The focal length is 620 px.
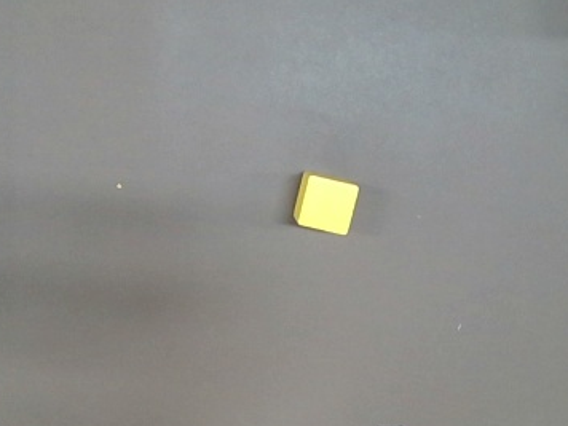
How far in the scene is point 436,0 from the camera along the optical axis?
0.622 m

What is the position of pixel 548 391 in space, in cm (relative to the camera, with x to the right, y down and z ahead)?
(28.7, 19.6, 69.4)

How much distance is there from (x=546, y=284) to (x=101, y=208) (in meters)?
0.476

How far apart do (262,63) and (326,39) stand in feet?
0.222

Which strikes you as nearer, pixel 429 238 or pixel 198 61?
pixel 198 61

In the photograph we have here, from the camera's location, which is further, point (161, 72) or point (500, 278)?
point (500, 278)

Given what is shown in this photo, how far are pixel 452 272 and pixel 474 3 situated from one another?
0.893ft

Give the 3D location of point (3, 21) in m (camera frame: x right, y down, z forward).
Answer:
(-0.280, -0.191, 0.595)

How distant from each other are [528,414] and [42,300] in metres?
0.545

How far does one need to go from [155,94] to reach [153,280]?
193 millimetres

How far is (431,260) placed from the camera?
66.3 centimetres

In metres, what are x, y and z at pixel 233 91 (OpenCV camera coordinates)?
(-0.052, -0.122, 0.622)

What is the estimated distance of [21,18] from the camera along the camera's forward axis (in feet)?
1.954

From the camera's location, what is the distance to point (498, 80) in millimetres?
638

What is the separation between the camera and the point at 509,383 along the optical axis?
69.0 centimetres

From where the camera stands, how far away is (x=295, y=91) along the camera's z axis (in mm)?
627

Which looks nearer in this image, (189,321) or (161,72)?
(161,72)

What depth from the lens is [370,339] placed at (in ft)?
2.205

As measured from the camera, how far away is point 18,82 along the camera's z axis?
0.605m

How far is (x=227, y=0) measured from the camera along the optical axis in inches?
23.93

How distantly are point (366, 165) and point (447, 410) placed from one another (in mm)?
287
